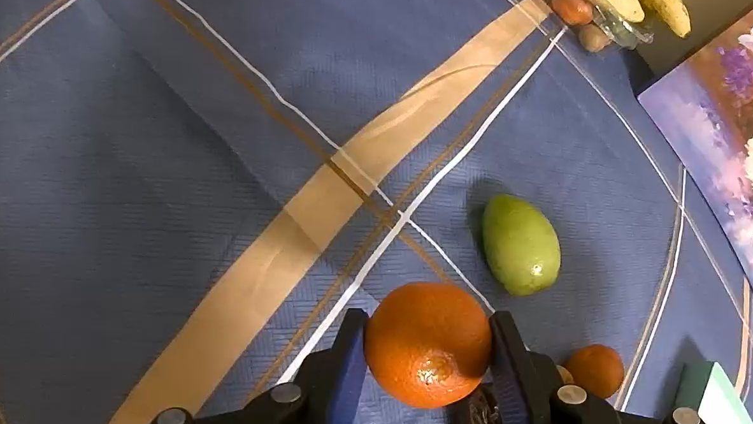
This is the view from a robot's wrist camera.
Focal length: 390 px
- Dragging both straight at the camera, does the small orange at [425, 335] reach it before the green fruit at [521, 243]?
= yes
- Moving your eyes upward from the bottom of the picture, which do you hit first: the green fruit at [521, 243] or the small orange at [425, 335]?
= the small orange
